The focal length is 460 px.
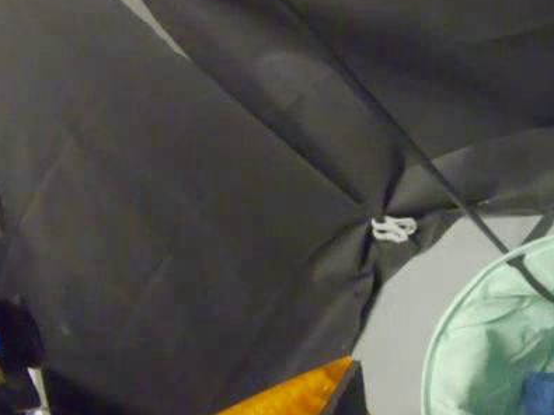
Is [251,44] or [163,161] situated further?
[163,161]

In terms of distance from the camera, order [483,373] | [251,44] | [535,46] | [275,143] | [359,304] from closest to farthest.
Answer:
[483,373], [535,46], [251,44], [275,143], [359,304]

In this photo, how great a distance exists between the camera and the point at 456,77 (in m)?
0.70

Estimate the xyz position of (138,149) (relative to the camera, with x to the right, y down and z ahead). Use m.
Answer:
(-0.325, -0.138, 0.990)

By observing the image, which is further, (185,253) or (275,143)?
(185,253)

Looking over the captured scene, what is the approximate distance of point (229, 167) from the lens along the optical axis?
993 mm

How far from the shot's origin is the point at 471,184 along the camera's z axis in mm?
924

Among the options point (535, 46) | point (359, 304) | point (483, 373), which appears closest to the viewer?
point (483, 373)

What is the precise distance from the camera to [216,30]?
30.50 inches

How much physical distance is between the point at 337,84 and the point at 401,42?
143 millimetres

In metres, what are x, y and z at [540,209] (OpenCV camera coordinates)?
(0.565, 0.009, 0.856)

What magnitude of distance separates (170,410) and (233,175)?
74.6 cm

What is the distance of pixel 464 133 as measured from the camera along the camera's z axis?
81.5 cm

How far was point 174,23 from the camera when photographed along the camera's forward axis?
803 mm

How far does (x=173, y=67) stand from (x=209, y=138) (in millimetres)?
182

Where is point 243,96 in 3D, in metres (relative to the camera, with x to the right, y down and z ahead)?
(-0.079, -0.246, 0.891)

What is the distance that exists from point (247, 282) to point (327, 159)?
49.5 cm

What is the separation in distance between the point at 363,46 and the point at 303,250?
615 mm

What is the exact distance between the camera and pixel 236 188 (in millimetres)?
1032

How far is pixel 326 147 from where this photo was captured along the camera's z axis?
0.92m

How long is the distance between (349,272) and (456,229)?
29.8cm

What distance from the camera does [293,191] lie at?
1.02 metres
